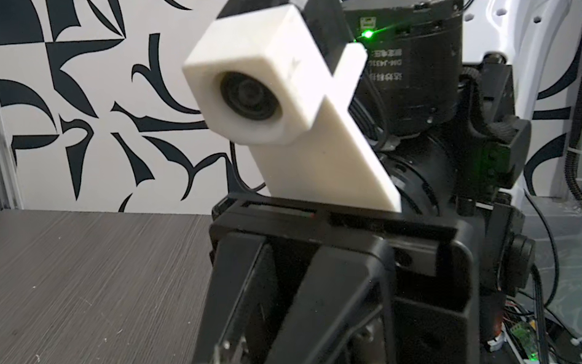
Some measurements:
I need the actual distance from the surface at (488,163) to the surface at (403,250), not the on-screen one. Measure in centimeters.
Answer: 13.5 cm
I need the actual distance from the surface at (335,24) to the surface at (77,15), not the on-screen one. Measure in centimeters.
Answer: 71.0 cm
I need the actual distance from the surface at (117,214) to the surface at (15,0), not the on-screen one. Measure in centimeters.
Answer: 41.3 cm
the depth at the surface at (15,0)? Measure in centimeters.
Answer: 65.4 cm
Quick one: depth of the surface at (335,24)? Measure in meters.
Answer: 0.119 m
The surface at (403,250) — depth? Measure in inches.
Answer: 5.8 in
